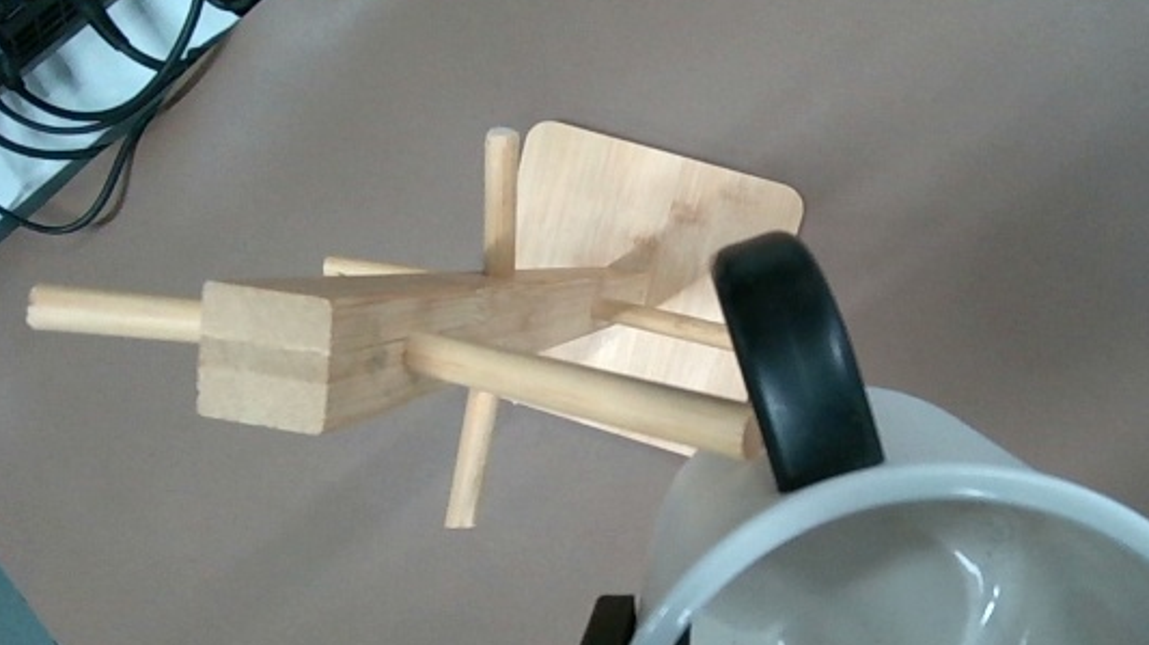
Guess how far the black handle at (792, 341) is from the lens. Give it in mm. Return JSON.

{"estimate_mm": 119}

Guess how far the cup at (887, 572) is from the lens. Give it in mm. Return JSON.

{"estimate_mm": 188}

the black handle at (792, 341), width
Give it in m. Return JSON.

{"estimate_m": 0.016}

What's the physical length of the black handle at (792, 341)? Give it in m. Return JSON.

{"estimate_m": 0.037}

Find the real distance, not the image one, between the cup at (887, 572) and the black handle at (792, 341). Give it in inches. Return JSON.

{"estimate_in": 3.6}

